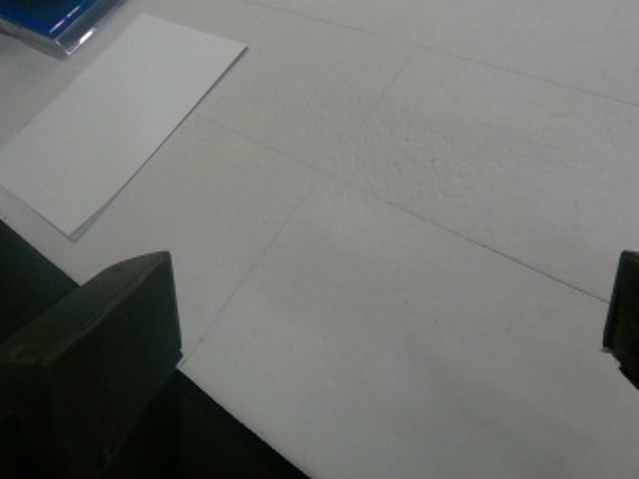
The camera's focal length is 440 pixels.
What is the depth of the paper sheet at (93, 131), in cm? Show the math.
Actual size ~ 14.7 cm
Edges: (29, 205), (185, 28)
Size in pixels = sqrt((185 - 29)**2 + (205 - 28)**2) = 236 px
Depth = focal length * actual size / size in pixels = 440 * 14.7 / 236 = 27.4 cm
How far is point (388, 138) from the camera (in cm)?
21.1
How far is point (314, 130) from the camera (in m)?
0.223
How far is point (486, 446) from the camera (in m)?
0.144
